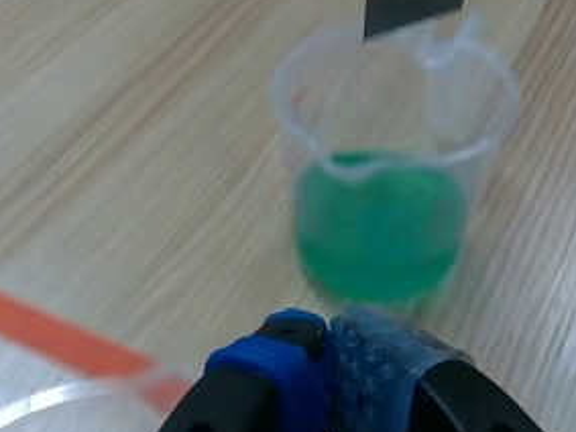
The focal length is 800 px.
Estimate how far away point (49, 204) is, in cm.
39.0
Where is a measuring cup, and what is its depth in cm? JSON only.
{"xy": [395, 123], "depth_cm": 35.9}
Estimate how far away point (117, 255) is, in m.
0.367
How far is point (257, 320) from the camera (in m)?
0.341
